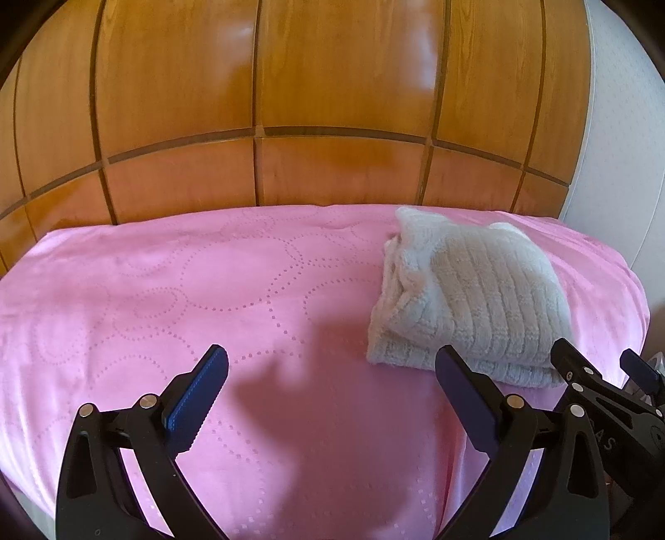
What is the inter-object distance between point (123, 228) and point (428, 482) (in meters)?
0.661

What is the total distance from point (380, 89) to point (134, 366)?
1.953 feet

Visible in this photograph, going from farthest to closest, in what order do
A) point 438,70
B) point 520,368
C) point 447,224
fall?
point 438,70, point 447,224, point 520,368

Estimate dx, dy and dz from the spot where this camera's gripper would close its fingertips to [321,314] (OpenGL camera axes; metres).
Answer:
(-0.011, -0.001, -0.124)

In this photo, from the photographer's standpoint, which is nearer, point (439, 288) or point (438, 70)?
point (439, 288)

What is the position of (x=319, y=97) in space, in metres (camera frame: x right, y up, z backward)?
(-0.026, 0.352, -0.411)

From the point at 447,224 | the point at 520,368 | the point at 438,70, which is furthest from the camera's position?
the point at 438,70

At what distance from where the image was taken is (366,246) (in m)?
0.363

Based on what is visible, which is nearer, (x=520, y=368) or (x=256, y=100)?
(x=520, y=368)

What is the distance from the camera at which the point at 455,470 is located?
134 mm

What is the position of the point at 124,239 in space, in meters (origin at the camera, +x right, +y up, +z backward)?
(-0.416, 0.079, -0.384)

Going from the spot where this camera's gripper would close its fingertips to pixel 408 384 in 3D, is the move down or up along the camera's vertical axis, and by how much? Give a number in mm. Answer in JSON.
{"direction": "down", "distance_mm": 54}

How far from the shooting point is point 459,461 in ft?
0.452

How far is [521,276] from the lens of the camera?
19.4 centimetres

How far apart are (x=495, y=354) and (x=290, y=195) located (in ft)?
1.626

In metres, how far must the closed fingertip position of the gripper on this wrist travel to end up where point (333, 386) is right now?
0.081

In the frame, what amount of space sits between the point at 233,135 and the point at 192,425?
51.3 cm

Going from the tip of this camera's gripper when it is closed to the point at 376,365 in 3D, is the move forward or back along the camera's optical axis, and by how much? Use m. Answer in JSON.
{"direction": "forward", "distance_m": 0.078}

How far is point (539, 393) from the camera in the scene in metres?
0.172

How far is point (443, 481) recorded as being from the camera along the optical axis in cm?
12.9

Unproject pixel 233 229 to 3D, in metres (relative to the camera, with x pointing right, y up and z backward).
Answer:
(-0.170, 0.083, -0.409)

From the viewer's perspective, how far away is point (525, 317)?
0.535 feet

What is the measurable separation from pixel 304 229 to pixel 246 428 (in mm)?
311

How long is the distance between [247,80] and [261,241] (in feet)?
1.076

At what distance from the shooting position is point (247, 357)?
211 mm

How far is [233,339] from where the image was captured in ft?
0.734

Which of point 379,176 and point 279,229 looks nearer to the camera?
point 279,229
